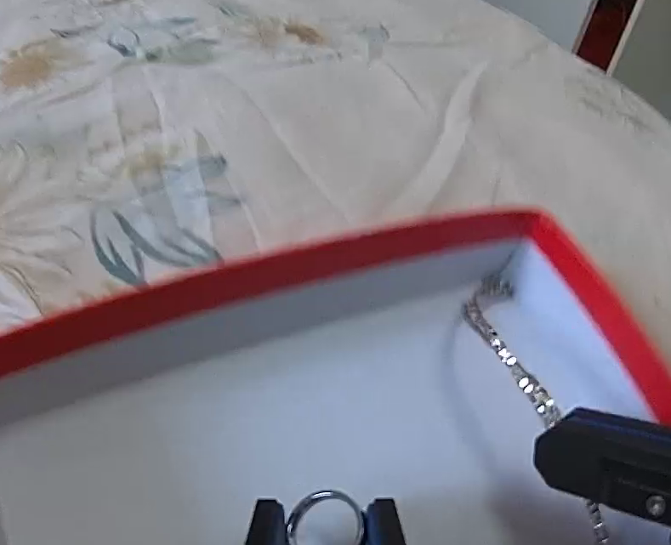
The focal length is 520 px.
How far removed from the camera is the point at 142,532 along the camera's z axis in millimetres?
120

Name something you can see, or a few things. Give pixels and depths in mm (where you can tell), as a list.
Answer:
- flowered bedspread (10, 87): 286 mm
- small silver ring (324, 543)

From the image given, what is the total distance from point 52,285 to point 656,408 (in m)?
0.218

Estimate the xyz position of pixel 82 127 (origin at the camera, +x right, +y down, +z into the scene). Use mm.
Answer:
(-130, -82, 247)

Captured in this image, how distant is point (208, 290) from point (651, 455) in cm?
12.0

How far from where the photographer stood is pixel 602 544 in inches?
5.49

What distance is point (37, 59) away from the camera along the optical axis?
31.8cm

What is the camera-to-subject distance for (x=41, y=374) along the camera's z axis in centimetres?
12.4

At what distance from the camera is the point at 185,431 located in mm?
141

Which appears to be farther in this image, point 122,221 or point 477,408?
point 122,221

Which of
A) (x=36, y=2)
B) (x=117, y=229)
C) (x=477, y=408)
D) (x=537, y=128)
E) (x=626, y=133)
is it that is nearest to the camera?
(x=477, y=408)

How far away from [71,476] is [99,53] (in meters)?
0.309

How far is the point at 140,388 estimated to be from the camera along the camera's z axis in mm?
146

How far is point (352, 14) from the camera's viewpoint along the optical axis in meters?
0.440

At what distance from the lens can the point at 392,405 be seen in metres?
0.162

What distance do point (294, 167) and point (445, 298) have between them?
91 mm

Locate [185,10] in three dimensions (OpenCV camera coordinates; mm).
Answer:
(-126, -236, 406)

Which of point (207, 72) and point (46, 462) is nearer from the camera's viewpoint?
point (46, 462)
